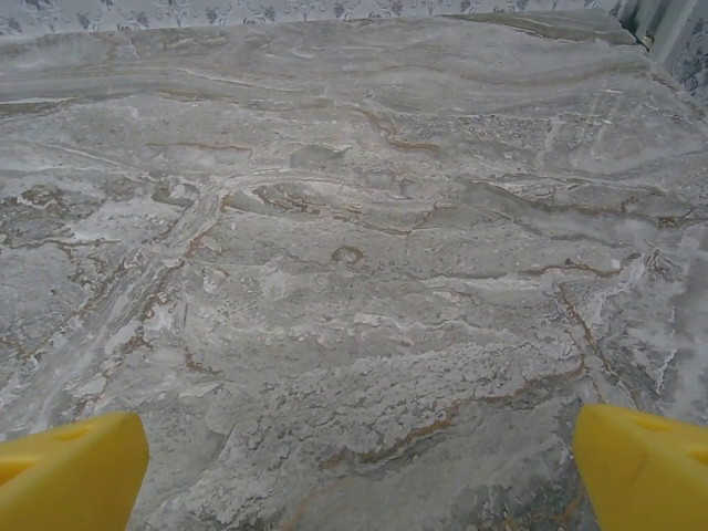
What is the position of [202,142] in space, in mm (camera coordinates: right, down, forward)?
(-94, -76, 265)

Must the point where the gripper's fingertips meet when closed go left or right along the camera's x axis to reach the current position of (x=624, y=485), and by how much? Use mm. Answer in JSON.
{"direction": "right", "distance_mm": 48}

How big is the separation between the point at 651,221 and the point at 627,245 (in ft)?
0.08

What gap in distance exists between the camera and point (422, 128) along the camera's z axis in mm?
268

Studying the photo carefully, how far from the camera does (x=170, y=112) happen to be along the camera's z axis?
286 mm

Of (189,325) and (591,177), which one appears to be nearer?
(189,325)

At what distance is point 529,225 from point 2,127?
33.1 cm

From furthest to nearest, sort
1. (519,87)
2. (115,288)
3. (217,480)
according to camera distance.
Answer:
1. (519,87)
2. (115,288)
3. (217,480)

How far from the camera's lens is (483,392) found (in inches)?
6.41

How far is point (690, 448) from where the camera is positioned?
0.07m

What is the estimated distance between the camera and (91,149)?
0.26m

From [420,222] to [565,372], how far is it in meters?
0.10

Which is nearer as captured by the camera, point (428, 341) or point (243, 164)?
point (428, 341)

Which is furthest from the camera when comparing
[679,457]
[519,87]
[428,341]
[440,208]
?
[519,87]

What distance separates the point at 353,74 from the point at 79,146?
18.7 cm

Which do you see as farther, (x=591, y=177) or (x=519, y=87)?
(x=519, y=87)

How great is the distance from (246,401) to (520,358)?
0.11 meters

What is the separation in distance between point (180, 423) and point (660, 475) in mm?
146

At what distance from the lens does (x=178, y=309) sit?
7.44 inches

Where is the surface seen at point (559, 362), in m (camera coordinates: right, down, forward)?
(0.080, 0.038, 0.169)

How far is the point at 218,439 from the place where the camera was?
0.15 meters

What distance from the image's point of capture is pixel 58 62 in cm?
33.4

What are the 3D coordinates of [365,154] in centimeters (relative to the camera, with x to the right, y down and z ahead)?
(0.6, -6.6, 25.4)

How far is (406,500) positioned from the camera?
140 millimetres

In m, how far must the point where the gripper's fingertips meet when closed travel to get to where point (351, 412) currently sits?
0.07

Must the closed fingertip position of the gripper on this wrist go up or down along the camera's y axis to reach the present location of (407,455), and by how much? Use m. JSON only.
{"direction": "down", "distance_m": 0.030}

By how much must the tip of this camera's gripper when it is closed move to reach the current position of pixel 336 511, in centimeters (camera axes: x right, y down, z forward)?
(-0.7, 4.4, 4.6)
